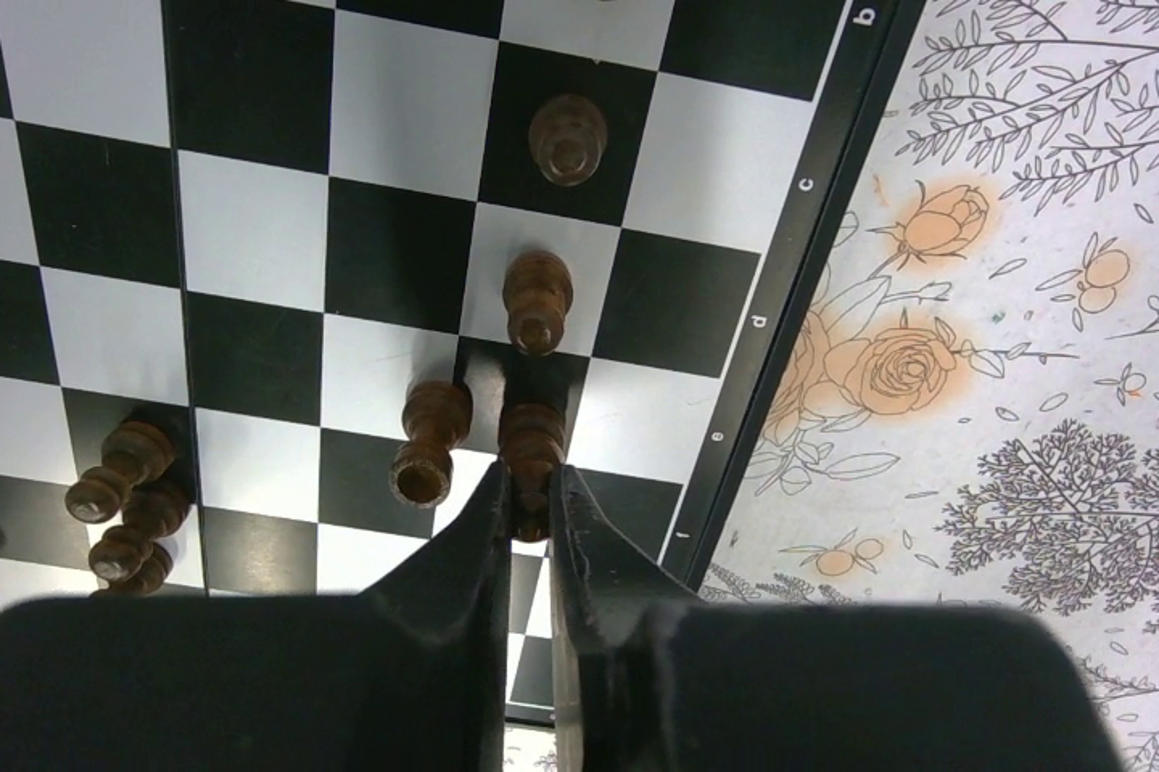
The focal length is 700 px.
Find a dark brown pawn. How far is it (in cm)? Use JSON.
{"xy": [136, 451], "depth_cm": 17.0}
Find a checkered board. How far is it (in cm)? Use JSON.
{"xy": [202, 200], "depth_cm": 14.8}
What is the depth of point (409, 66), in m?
0.135
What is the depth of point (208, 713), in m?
0.031
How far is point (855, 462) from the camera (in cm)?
19.7
